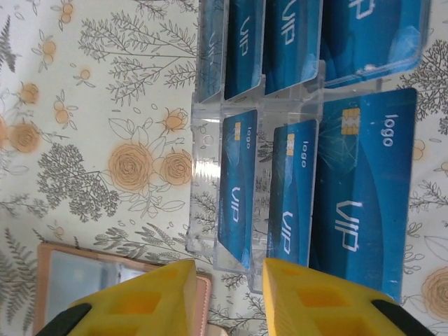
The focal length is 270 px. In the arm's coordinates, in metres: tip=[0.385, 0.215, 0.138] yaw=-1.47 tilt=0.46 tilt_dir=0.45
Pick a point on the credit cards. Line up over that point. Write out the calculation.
Credit cards: pixel (291, 199)
Where the gripper would land: (245, 233)
Offset right in the image ≈ 0.024 m
Offset up in the image ≈ 0.019 m
Image right, in the arm's axes = (cos(yaw), sin(yaw)) = (cos(-1.47), sin(-1.47)) = (0.101, -0.995)
Image up, in the arm's axes = (-sin(yaw), cos(yaw)) = (0.995, 0.101)
Move = offset right * image right + offset up * image up = 0.024 * (0.101, -0.995) + 0.019 * (0.995, 0.101) = (0.021, -0.022) m
Target = tip + move = (0.385, 0.215) + (0.021, -0.022) = (0.406, 0.193) m
Length of the move = sqrt(0.021^2 + (-0.022)^2) = 0.030 m
Lined up before the move (within 0.02 m)? 0.030 >= 0.02, so no
